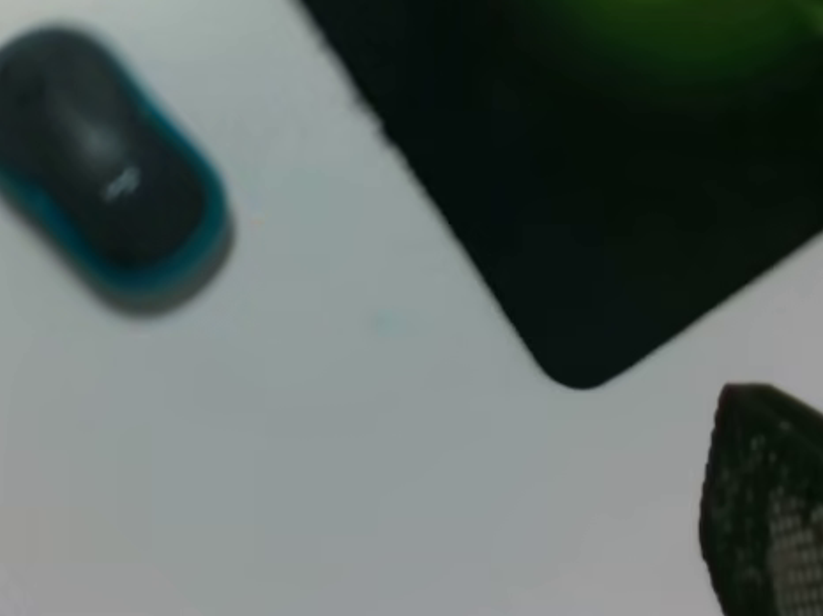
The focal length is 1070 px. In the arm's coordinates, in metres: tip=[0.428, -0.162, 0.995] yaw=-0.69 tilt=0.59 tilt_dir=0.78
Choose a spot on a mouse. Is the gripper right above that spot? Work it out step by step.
Mouse: pixel (59, 124)
Where the gripper would land: (200, 422)
Gap right in the image ≈ -0.046 m
Gap up in the image ≈ 0.090 m
Image right, in the arm's axes = (cos(yaw), sin(yaw)) = (cos(-0.69), sin(-0.69)) = (0.771, -0.637)
Image up, in the arm's axes = (-sin(yaw), cos(yaw)) = (0.637, 0.771)
Move = gap right · image right + gap up · image up = -0.046 · (0.771, -0.637) + 0.090 · (0.637, 0.771) = (0.022, 0.099) m
Goal = tip + move = (0.428, -0.162) + (0.022, 0.099) = (0.450, -0.063) m
Distance to move = √(0.022² + 0.099²) = 0.101 m
Lined up (within 0.02 m)? 0.101 ≥ 0.02, so no
